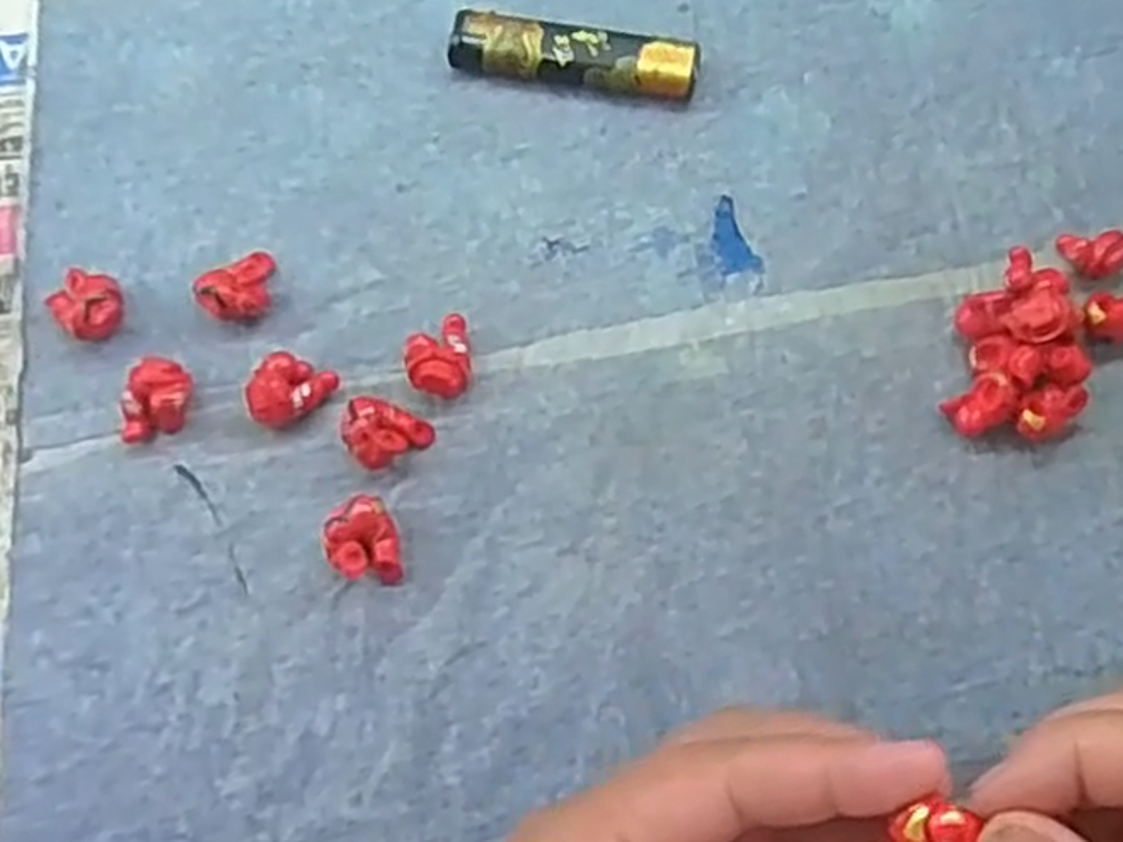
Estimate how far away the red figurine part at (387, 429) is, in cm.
32.7
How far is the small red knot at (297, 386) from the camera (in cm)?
33.2
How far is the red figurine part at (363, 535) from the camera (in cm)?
31.5
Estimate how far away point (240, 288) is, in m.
0.335
